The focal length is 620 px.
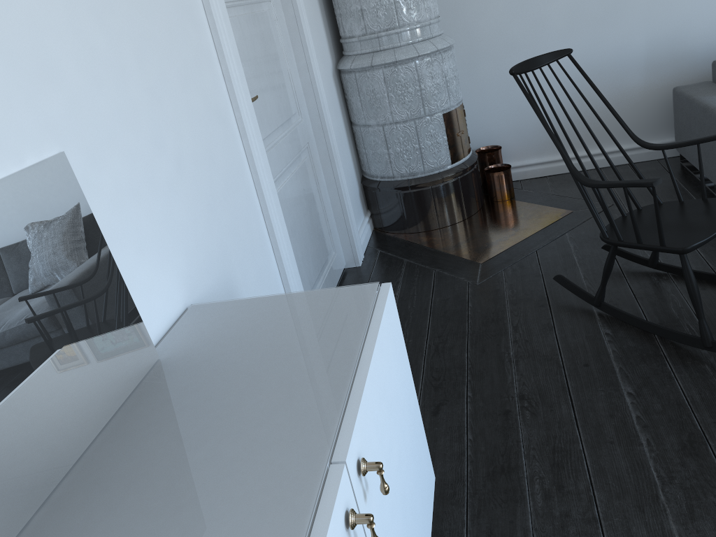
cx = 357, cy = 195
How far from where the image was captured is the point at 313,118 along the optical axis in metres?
3.19

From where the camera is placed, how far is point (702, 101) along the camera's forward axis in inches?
130

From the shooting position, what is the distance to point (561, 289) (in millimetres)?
2732

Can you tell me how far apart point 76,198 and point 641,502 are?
5.23 feet

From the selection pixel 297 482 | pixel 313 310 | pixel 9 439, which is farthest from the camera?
pixel 313 310

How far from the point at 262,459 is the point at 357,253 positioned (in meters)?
6.91

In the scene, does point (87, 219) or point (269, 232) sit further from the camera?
point (269, 232)

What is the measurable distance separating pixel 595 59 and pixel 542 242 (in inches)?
54.3

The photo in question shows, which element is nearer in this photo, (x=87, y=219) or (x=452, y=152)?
(x=87, y=219)

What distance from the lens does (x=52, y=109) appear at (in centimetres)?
126

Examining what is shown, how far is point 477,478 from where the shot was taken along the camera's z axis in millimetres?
1822

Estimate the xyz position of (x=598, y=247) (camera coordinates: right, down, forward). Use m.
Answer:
(1.18, 0.26, 3.03)

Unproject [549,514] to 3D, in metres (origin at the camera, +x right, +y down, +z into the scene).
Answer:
(0.52, 0.86, 1.65)

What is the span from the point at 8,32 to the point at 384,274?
2.36 m

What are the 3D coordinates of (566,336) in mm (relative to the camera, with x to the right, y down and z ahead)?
(811, 550, 2391)

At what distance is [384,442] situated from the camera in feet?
3.99

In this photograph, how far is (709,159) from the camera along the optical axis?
3241 mm

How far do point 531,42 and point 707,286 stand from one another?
1.96 m

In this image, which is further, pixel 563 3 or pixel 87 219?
pixel 563 3

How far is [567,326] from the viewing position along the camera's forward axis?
2.45m

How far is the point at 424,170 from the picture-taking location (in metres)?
3.60

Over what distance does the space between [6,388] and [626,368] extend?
1.91m

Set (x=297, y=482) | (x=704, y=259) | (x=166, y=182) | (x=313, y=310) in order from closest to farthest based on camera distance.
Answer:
1. (x=166, y=182)
2. (x=704, y=259)
3. (x=297, y=482)
4. (x=313, y=310)
